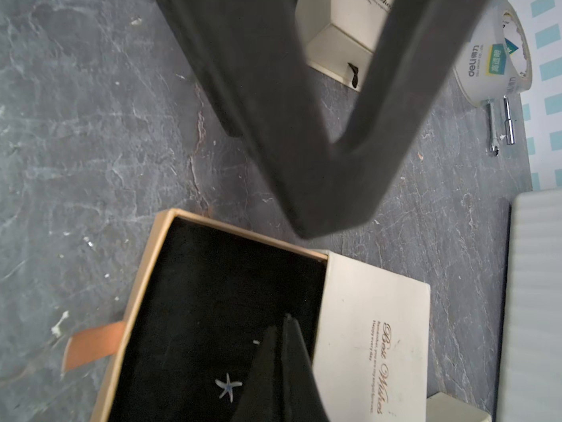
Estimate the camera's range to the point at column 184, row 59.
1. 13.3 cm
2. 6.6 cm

1.

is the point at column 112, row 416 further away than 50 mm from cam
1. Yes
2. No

1.

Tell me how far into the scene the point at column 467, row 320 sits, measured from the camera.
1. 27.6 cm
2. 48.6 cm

1.

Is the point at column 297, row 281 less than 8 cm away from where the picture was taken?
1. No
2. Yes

1.

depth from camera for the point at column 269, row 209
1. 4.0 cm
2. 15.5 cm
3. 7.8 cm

2.

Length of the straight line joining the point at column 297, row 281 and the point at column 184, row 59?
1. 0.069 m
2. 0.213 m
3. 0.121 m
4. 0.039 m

3.

